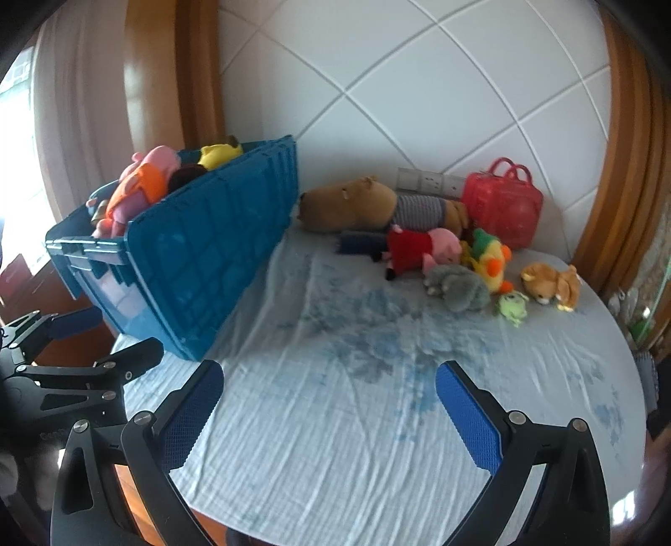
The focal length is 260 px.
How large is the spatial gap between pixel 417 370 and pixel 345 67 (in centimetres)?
86.9

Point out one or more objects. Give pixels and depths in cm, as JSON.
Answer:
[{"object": "big brown capybara plush", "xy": [347, 206], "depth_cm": 69.4}, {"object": "tan lion plush", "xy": [551, 286], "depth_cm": 47.9}, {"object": "grey plush", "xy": [459, 288], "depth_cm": 50.9}, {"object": "small green one-eyed plush", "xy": [511, 306], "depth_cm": 47.9}, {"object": "red toy handbag", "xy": [501, 206], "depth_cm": 58.7}, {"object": "red dress", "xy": [419, 248], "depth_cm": 59.1}]

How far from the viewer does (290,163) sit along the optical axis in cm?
60.8

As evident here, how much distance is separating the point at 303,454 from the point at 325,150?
863 mm

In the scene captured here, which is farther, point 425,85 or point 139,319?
point 425,85

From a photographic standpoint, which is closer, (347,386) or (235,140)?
(347,386)

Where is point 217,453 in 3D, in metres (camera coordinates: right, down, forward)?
(-0.173, 0.257, 0.310)

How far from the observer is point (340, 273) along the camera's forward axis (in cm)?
63.8

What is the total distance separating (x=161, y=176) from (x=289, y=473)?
0.487 meters

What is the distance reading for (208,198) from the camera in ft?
1.077

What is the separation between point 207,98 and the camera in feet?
2.060

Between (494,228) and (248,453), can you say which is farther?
(494,228)

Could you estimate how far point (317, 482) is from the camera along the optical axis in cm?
28.6

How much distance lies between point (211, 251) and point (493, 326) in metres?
0.576

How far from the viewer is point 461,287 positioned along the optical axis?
0.507 metres

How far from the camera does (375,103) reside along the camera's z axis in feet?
2.200

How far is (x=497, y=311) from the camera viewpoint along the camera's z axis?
52.2 centimetres

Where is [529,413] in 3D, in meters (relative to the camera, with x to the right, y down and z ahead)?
(0.362, 0.231, 0.323)
